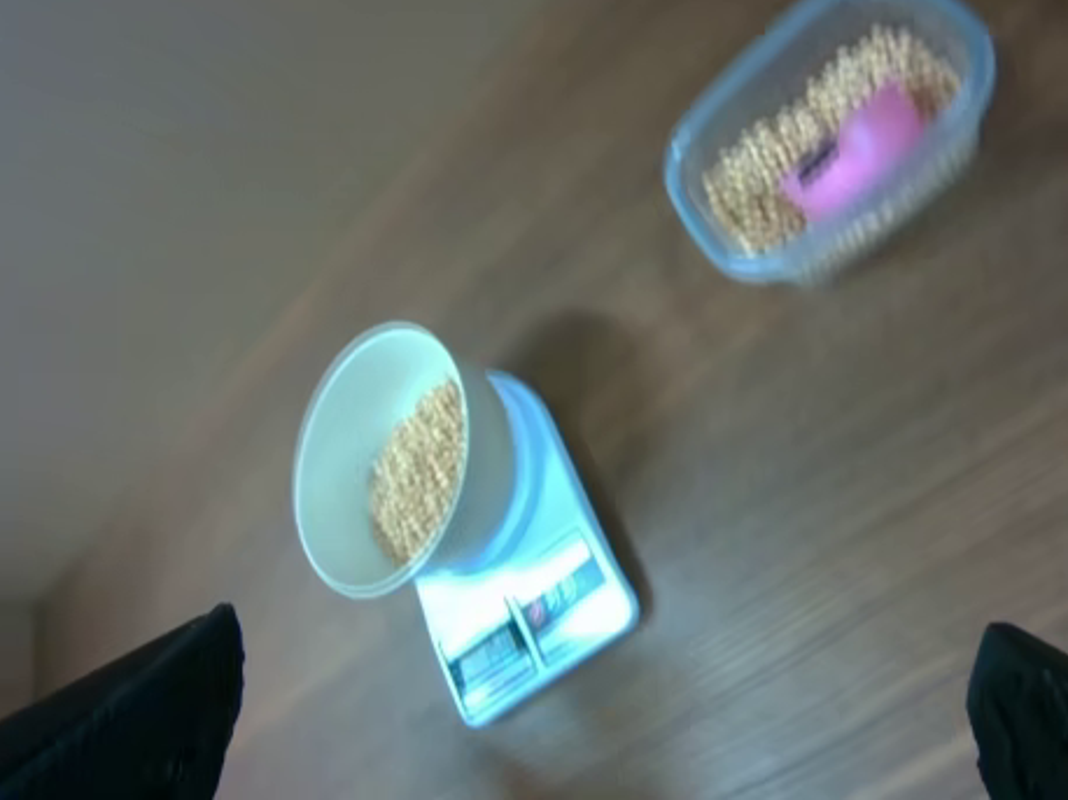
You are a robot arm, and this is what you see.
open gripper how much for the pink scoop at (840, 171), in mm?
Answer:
27 mm
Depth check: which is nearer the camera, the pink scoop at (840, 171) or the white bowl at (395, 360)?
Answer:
The pink scoop is closest.
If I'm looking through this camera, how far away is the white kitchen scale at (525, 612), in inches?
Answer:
Around 18.6 in.
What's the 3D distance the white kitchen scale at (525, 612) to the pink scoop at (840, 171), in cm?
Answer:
Around 31.5 cm.
